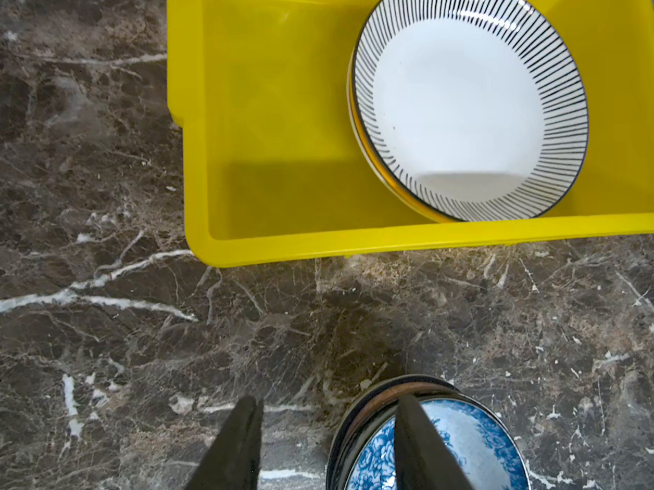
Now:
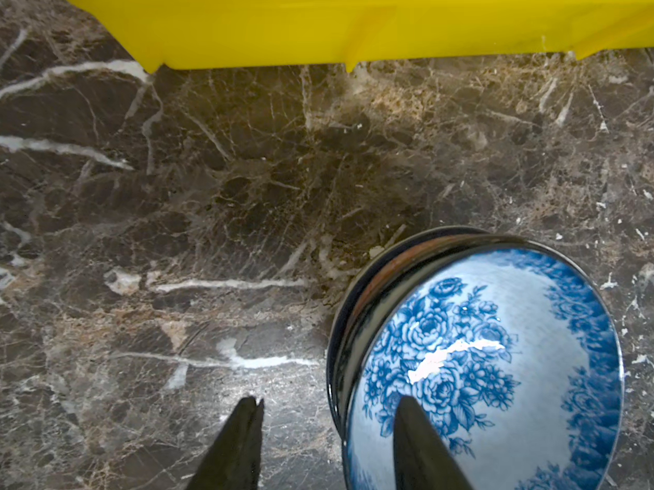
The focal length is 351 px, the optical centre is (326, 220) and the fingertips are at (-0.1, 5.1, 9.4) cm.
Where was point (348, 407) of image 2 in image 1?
out of view
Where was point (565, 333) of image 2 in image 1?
[494, 458]
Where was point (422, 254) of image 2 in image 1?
[391, 398]
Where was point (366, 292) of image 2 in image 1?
[355, 422]
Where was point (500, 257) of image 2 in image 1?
[440, 404]
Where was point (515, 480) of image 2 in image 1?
out of view
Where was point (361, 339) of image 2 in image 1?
[349, 458]
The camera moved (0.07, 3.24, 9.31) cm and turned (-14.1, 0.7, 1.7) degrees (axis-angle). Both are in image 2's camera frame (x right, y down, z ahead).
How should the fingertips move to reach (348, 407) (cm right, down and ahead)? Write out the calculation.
In image 1: out of view, so can't triangulate
Depth by eye ≈ 11.6 cm
Right of the camera ≈ 0.7 cm
Down from the camera ≈ 5.8 cm
Offset = (right, down, depth) - fingertips = (0.7, 5.8, 11.6) - (-0.1, 5.1, 9.4) = (0.8, 0.7, 2.2) cm
Would closing now pinch that exact spot? no
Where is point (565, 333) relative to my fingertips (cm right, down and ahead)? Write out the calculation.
In image 1: (494, 458)
Lens distortion: small
With the camera's turn undone = (494, 458) rotated by (14.1, -0.7, -1.7) degrees = (474, 343)
Parallax in x = 474 - 565 = -91 px
Pixels from centre = 474 - 326 = 148 px
Depth = (focal length × move right - pixels from centre × move ahead) / parallax = (351 × 0.07 - 148 × 9.31) / (-91) = (24.57 - 1377.88) / (-91) = -1353.31 / (-91) = 14.9 cm
Right of the camera ≈ 10.2 cm
Down from the camera ≈ 4.5 cm
Offset = (right, down, depth) - fingertips = (10.2, 4.5, 14.9) - (-0.1, 5.1, 9.4) = (10.3, -0.6, 5.5) cm
Would closing now pinch that exact spot? no
